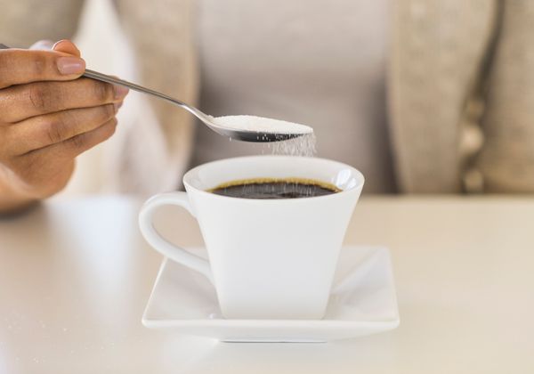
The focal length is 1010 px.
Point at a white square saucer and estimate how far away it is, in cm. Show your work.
Position in the image: (340, 319)
Endpoints: (144, 312), (395, 297)
Apparent size = √((395 − 144)² + (312 − 297)²) = 251 px
Real size ≈ 12.1 cm
Depth = focal length × real size / apparent size = 1010 × 12.1 / 251 = 48.7 cm
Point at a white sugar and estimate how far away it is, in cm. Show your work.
Position in the image: (262, 125)
Endpoints: (213, 119), (312, 130)
Apparent size = √((312 − 213)² + (130 − 119)²) = 100 px
Real size ≈ 4.9 cm
Depth = focal length × real size / apparent size = 1010 × 4.9 / 100 = 49.5 cm
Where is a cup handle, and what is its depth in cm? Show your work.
Position in the image: (164, 243)
Endpoints: (149, 199), (212, 282)
Apparent size = √((212 − 149)² + (282 − 199)²) = 104 px
Real size ≈ 5.2 cm
Depth = focal length × real size / apparent size = 1010 × 5.2 / 104 = 50.5 cm
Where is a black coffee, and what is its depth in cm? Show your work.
Position in the image: (275, 188)
Endpoints: (208, 190), (339, 189)
Apparent size = √((339 − 208)² + (190 − 189)²) = 131 px
Real size ≈ 6.4 cm
Depth = focal length × real size / apparent size = 1010 × 6.4 / 131 = 49.3 cm
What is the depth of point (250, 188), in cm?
49.1
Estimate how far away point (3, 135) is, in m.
0.51
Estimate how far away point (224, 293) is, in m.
0.47
